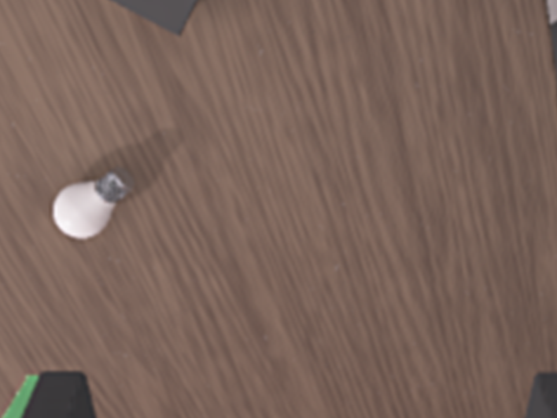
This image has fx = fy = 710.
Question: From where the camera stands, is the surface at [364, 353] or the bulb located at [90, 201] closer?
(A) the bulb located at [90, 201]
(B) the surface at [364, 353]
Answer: (A) the bulb located at [90, 201]

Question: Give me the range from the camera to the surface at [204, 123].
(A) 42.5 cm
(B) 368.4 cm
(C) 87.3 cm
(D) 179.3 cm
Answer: (A) 42.5 cm

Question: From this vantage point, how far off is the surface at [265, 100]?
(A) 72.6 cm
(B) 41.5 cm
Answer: (B) 41.5 cm

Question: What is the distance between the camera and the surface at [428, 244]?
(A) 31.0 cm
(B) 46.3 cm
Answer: (B) 46.3 cm

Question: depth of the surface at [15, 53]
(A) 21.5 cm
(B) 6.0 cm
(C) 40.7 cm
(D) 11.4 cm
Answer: (C) 40.7 cm

